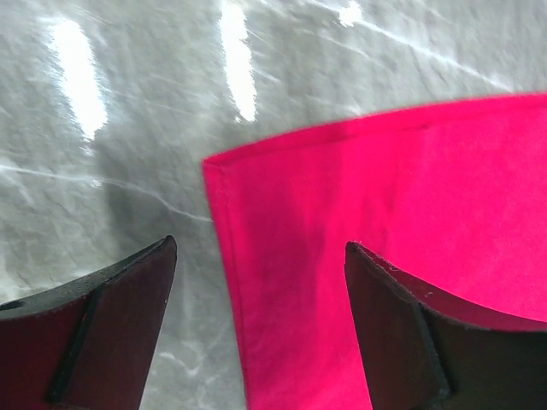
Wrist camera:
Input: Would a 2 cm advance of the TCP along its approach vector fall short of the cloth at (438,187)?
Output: Yes.
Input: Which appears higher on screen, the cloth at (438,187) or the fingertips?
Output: The cloth at (438,187).
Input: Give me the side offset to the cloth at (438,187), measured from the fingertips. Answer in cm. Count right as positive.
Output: 9.7
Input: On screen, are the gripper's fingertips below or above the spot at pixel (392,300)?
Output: Above.
